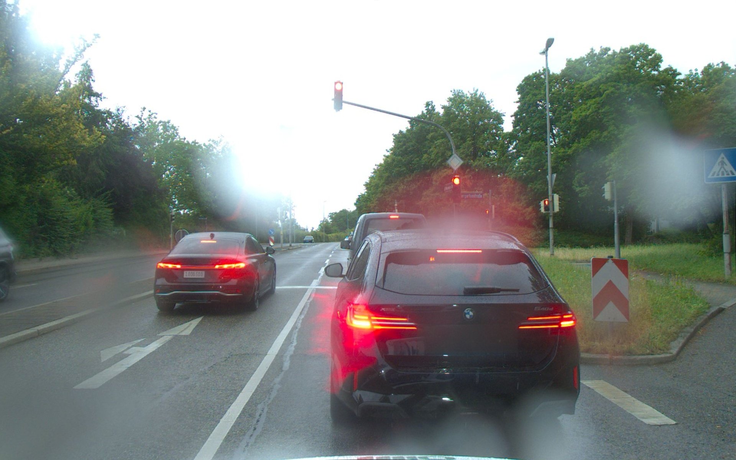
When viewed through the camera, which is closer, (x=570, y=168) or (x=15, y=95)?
(x=15, y=95)

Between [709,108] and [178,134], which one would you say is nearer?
[709,108]

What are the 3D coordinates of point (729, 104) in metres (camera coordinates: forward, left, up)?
(17.63, -10.13, 3.30)

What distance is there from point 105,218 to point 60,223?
639cm

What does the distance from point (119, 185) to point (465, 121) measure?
35.3 m

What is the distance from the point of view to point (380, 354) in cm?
412

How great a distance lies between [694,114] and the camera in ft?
59.0

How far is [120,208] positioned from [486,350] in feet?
129

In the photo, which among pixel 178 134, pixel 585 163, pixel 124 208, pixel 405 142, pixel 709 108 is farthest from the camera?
pixel 178 134

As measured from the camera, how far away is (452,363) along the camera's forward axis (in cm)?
413

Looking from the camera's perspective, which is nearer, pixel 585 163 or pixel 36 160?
pixel 36 160

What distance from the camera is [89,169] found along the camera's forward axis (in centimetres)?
3769

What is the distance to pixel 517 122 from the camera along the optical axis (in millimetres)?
52560

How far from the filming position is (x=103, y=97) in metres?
38.1

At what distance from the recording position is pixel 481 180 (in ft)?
191

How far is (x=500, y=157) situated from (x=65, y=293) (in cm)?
4327

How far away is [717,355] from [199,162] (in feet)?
227

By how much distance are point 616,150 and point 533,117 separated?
1241 inches

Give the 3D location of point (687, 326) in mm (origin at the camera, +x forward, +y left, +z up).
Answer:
(7832, -3966, -1214)

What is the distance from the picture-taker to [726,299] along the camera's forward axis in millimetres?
12244

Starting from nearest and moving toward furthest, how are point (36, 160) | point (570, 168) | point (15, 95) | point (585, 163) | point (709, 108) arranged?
1. point (709, 108)
2. point (15, 95)
3. point (36, 160)
4. point (585, 163)
5. point (570, 168)

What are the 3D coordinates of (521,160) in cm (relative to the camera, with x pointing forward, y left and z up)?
(4899, -1165, 495)

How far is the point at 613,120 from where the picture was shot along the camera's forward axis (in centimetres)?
4176
